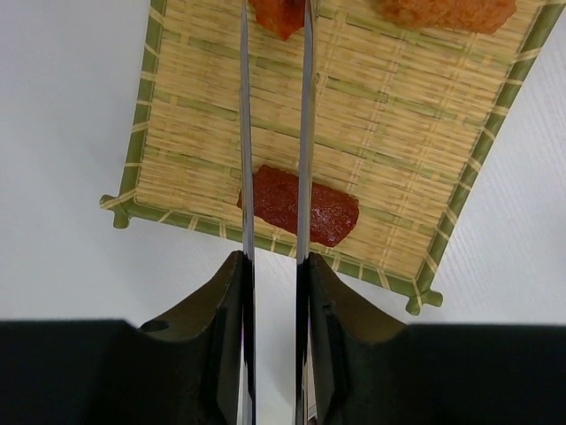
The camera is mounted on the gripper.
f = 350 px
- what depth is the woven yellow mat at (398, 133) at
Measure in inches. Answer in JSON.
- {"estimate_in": 8.1}
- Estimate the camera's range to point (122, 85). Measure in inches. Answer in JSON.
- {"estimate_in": 8.5}
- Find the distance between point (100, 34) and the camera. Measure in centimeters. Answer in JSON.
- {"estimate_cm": 20.5}
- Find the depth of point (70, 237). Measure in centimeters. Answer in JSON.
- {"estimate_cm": 25.7}
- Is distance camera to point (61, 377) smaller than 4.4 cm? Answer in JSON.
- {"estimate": true}
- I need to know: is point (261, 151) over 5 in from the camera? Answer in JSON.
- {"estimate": true}
